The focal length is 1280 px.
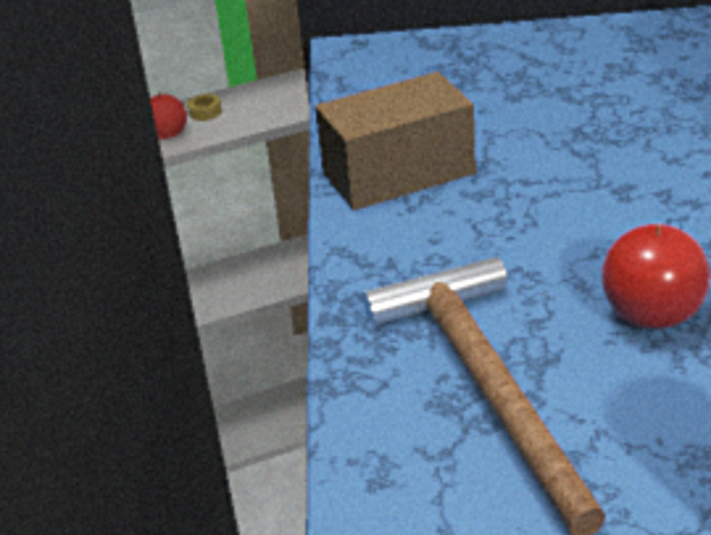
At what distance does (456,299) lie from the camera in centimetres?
97.1

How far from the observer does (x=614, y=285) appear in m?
0.933

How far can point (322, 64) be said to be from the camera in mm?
1357

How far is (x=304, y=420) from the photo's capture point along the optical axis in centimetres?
229.1

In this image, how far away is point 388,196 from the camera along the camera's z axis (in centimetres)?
113.0

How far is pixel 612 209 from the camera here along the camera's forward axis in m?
1.093

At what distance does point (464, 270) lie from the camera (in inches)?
39.21

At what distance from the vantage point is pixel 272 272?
2.135 metres
